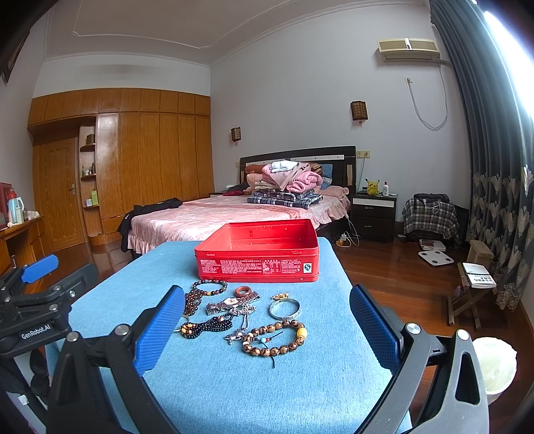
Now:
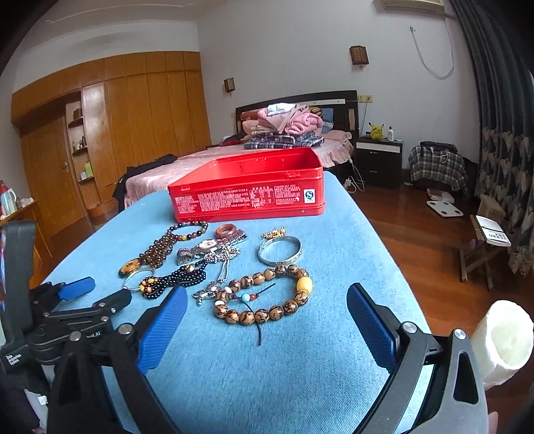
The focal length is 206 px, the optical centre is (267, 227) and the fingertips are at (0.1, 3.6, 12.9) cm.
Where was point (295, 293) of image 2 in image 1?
[296, 338]
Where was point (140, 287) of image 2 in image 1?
[181, 330]
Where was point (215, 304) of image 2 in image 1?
[243, 343]
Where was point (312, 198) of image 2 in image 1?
[309, 269]
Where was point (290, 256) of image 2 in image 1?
[292, 313]
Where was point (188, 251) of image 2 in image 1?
[215, 305]
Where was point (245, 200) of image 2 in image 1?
[258, 268]
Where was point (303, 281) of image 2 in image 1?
[301, 330]
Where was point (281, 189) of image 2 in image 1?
[286, 262]
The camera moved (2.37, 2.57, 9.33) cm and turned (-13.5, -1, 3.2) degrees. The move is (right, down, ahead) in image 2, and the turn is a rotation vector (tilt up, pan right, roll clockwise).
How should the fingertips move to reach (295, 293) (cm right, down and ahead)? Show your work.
Match in image 1: (296, 338)
Lens distortion: too large to triangulate
Depth by eye ≈ 15.3 cm
Right of the camera ≈ 2.2 cm
Down from the camera ≈ 5.1 cm
From the fingertips = (right, down, depth) - fingertips = (2.2, 5.1, 15.3) - (0.1, 3.6, 12.9) = (2.1, 1.5, 2.4) cm
Would the fingertips close on that exact spot? no
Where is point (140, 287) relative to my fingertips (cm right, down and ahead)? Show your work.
Match in image 1: (181, 330)
Lens distortion: too large to triangulate
Depth by eye ≈ 17.3 cm
Right of the camera ≈ -12.9 cm
Down from the camera ≈ 6.1 cm
From the fingertips = (right, down, depth) - fingertips = (-12.9, 6.1, 17.3) - (0.1, 3.6, 12.9) = (-13.0, 2.5, 4.4) cm
Would the fingertips close on that exact spot? no
